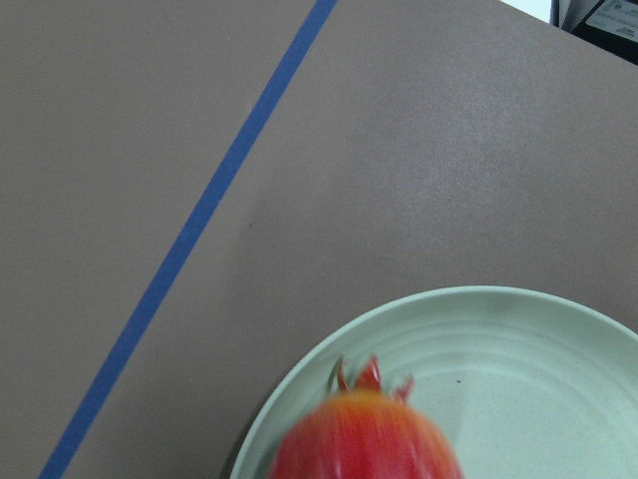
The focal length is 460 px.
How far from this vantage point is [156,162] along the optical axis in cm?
24.2

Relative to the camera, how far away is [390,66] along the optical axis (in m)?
0.250

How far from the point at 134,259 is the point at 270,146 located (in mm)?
92

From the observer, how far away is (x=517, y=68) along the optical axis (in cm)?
24.9

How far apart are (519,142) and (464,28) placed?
7.0 cm

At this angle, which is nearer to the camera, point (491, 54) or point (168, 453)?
point (168, 453)

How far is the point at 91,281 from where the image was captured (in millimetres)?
234

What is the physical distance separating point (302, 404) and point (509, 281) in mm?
120

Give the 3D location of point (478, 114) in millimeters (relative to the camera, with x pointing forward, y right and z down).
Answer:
(246, 85, -66)

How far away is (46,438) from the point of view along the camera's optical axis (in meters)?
0.224

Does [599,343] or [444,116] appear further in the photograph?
[444,116]

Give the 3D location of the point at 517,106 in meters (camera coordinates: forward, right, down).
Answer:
(0.246, 0.106, -0.071)

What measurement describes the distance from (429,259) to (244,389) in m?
0.113

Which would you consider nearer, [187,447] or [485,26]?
[187,447]

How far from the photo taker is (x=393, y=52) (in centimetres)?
25.1

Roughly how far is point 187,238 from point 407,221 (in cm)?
11.4

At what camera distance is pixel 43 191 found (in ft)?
0.787

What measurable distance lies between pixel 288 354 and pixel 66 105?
177 mm

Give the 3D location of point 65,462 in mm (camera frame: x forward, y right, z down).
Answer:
(223, -124, 110)

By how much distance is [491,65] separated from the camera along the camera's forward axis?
25.0cm

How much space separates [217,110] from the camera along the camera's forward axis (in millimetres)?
247
